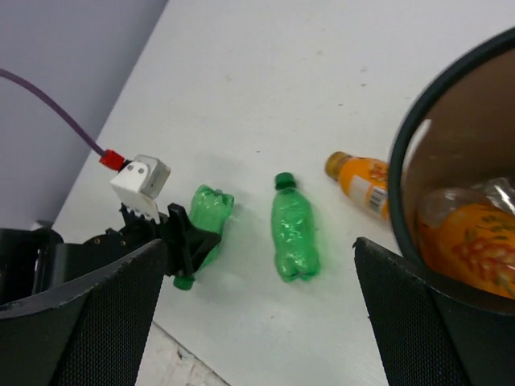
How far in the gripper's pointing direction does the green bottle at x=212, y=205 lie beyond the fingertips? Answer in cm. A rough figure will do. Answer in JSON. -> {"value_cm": 20}
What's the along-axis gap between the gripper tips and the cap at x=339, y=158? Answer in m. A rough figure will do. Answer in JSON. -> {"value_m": 0.24}
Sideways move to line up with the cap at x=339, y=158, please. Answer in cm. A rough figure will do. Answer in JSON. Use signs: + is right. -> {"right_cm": 10}
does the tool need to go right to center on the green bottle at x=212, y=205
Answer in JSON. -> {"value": false}
